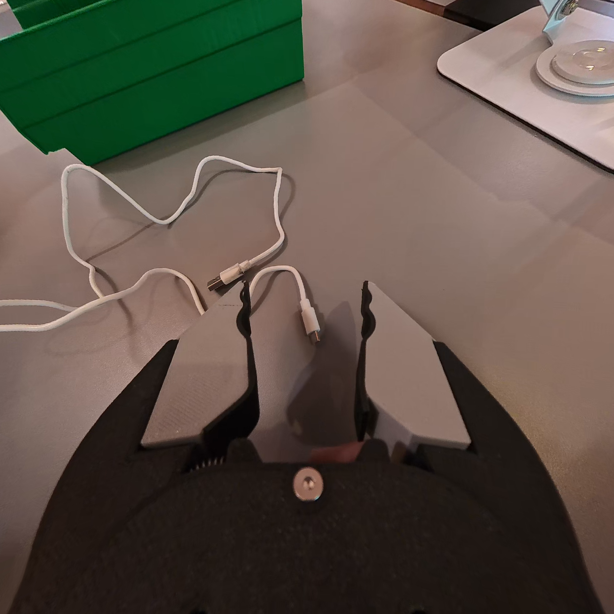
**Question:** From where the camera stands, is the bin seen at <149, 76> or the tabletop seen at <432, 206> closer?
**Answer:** The tabletop.

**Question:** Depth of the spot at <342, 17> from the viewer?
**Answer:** About 34.4 centimeters.

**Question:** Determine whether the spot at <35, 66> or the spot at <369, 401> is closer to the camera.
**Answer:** The spot at <369, 401>.

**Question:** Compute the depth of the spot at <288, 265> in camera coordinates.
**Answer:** About 19.4 centimeters.

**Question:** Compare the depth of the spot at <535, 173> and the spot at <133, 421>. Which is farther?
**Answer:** The spot at <535, 173>.

